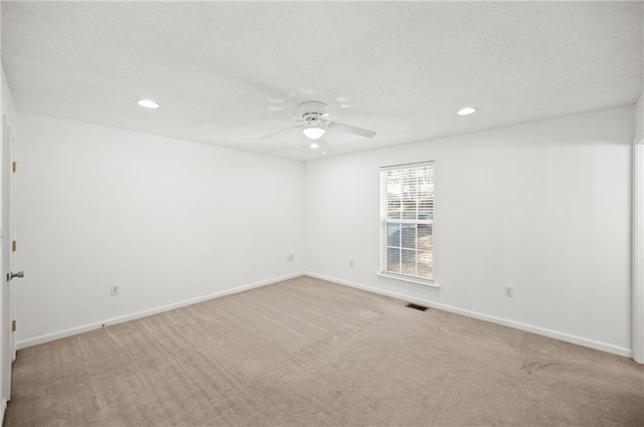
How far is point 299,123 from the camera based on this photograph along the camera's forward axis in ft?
10.5

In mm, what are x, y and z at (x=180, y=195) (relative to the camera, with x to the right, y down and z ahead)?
(-2048, -262, 4051)

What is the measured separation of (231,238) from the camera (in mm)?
4672

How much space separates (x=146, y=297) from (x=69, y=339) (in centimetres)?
83

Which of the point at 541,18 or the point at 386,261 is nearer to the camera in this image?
the point at 541,18

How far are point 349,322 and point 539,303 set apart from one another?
7.15 ft

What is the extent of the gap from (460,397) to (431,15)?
2.54 m

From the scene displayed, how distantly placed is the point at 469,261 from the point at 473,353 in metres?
1.31

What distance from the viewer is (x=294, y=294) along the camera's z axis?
4559mm

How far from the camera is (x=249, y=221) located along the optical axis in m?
4.92

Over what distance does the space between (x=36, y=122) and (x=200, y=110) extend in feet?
5.84

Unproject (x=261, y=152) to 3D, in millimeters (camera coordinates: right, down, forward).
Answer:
(-1075, -1084, 4938)

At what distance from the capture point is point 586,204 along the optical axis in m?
2.91

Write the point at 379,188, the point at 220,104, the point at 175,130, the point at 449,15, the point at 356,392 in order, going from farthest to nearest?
the point at 379,188
the point at 175,130
the point at 220,104
the point at 356,392
the point at 449,15

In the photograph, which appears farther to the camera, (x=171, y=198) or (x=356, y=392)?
(x=171, y=198)

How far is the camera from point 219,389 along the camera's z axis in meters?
2.21

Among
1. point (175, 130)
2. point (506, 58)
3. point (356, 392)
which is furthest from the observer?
point (175, 130)

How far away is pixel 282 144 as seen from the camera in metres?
4.31

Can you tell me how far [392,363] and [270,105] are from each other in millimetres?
2679

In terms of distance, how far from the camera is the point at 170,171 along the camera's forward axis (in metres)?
3.95

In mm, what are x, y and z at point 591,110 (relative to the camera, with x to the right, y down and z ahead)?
(2716, -1046, 2822)

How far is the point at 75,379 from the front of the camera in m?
2.34

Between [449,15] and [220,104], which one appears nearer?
[449,15]
